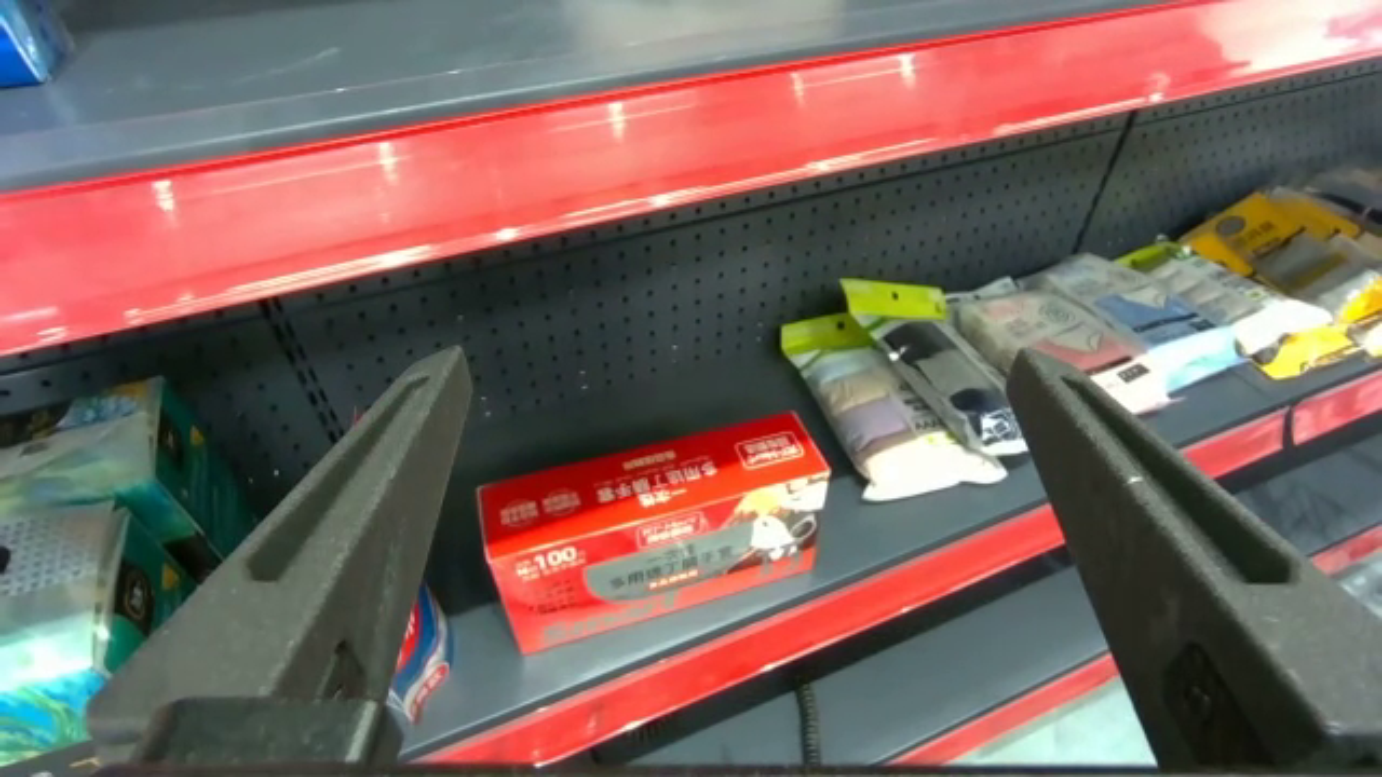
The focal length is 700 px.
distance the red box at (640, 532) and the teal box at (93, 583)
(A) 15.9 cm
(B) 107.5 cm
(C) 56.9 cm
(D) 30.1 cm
(D) 30.1 cm
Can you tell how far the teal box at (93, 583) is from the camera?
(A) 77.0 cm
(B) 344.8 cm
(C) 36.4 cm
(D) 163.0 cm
(C) 36.4 cm
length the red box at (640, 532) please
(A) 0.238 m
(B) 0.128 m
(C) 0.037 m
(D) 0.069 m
(A) 0.238 m
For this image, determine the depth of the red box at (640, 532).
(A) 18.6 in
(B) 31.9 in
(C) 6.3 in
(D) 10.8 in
(A) 18.6 in
